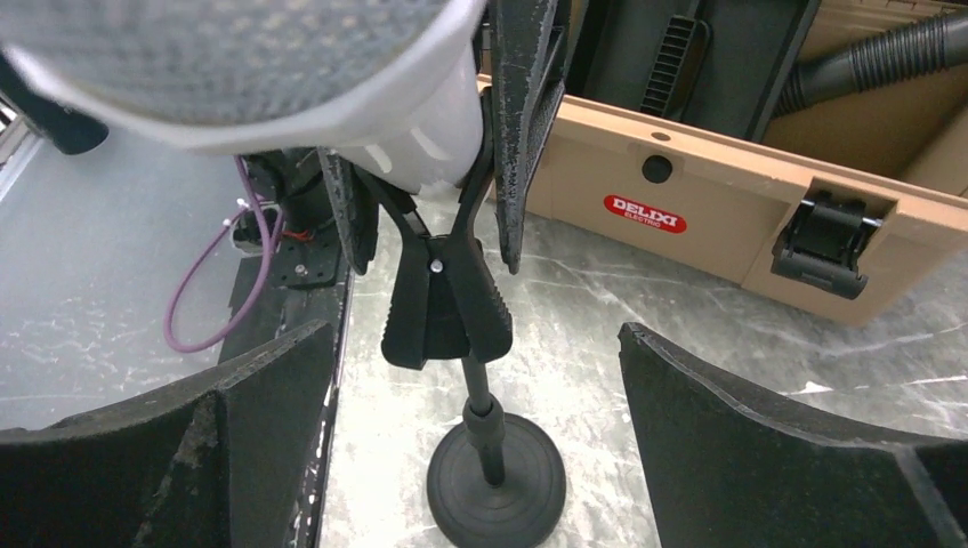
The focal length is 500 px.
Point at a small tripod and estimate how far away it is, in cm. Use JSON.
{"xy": [495, 476], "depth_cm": 36.7}
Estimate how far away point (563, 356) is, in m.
0.458
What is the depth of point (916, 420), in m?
0.396
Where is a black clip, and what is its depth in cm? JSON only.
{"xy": [821, 242], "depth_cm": 34.3}
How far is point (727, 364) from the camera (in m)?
0.438
